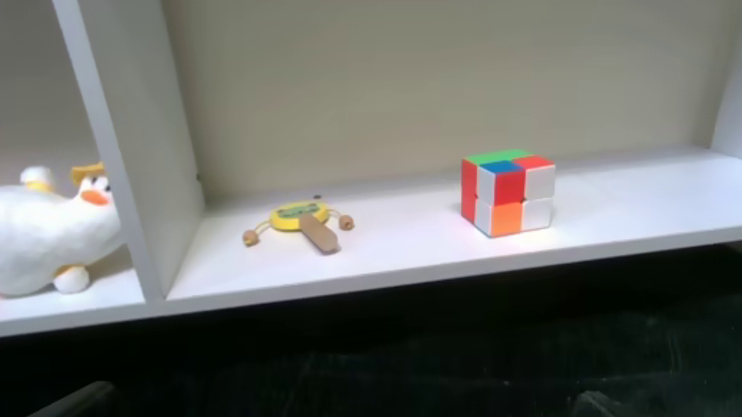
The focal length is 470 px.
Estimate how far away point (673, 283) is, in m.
0.431
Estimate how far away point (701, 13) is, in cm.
47.2
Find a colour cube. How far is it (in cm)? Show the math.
Position in the image: (509, 176)
Edge pixels: (461, 193), (553, 193)
Size in the image = 553 - 461 = 92 px
Real size ≈ 6.7 cm
Distance = focal length · real size / size in the image = 470 · 6.7 / 92 = 34.2 cm
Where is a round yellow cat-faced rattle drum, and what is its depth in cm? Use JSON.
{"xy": [301, 217], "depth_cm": 40.6}
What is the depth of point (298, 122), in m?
0.473
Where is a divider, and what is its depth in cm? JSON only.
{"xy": [111, 17], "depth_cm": 29.0}
